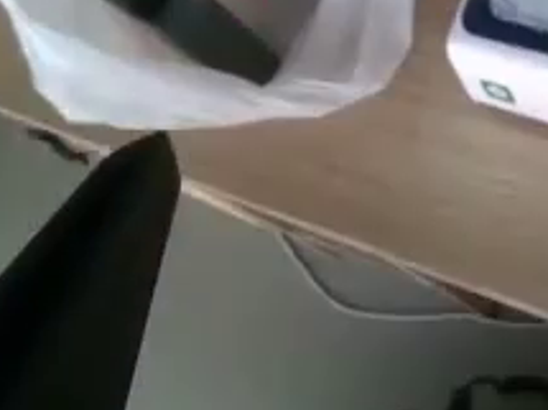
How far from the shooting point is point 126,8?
468 mm

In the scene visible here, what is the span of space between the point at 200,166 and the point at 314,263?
80.9cm

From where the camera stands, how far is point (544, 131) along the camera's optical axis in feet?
1.411

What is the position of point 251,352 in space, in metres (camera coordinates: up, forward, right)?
(-0.230, 1.340, -0.031)

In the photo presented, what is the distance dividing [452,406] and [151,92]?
810 mm

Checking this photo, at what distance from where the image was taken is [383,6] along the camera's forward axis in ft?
1.527

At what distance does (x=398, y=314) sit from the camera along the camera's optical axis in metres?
1.226

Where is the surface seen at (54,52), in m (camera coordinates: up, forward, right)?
(0.075, 0.437, -0.104)

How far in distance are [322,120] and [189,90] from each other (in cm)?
9.7

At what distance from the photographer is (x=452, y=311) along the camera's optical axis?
1183mm

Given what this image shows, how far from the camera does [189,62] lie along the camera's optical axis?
0.466 m

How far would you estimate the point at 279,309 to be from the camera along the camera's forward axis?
4.397 ft

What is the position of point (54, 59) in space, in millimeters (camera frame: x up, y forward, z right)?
(72, 441, -105)

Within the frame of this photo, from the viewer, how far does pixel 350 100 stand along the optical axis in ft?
1.535

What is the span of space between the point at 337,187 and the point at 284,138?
0.177ft

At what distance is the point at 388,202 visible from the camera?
46.5 cm

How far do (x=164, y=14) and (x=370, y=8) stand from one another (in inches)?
4.41
